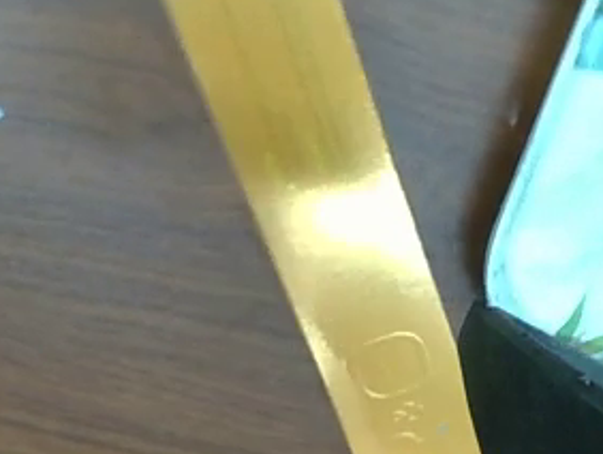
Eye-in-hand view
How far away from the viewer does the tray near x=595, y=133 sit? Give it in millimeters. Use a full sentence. The camera sees the tray near x=595, y=133 at a depth of 273 mm.
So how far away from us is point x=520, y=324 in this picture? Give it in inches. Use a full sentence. Relative to the camera, point x=520, y=324 sits at a depth of 5 in.
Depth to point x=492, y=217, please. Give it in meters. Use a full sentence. The z-distance from the camera to point x=492, y=217 is 0.28 m.
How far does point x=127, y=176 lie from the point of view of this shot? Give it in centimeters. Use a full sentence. From the viewpoint of this photo, point x=127, y=176 is 27 cm away.
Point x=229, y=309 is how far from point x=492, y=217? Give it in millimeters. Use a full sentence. The direct distance between point x=492, y=217 and point x=229, y=309 works out to 93 mm.
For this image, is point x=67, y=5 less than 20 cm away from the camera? No.
